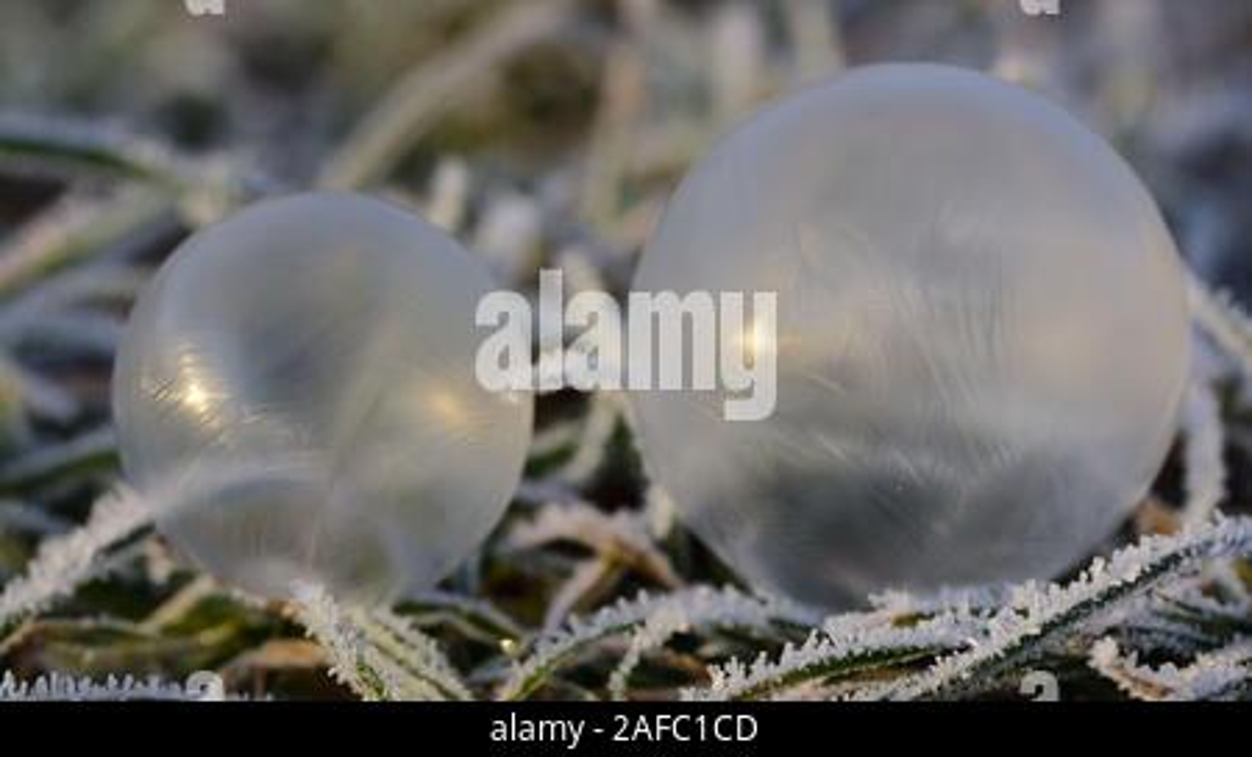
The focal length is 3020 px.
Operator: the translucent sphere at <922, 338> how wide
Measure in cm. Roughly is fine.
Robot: Approximately 4 centimeters.
